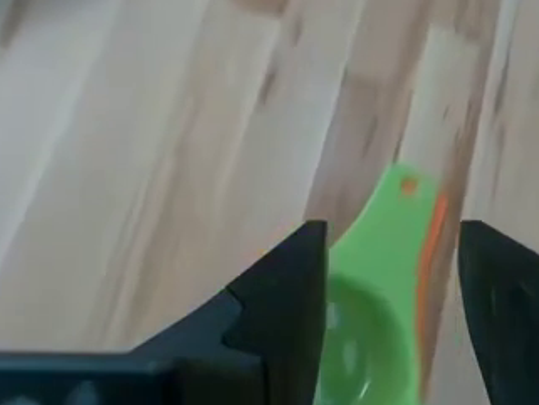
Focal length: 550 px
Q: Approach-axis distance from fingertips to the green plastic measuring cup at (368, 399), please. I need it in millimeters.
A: 97 mm
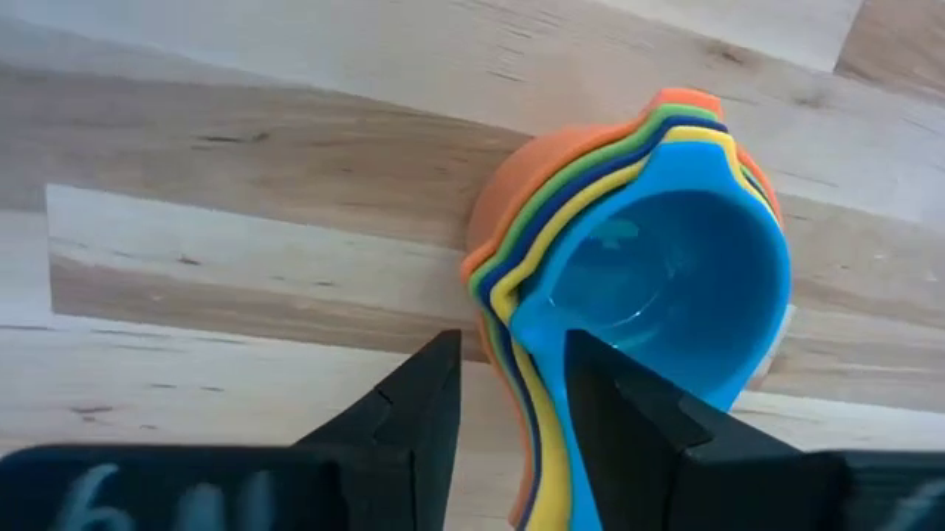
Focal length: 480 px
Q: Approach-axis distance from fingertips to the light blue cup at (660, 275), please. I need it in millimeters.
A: 42 mm
